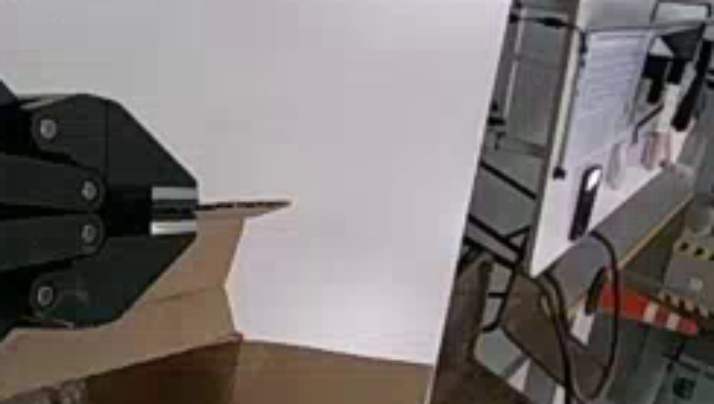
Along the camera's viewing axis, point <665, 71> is 121.7 cm out.
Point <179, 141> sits 32.7 cm from the camera.
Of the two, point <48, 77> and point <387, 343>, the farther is point <387, 343>.
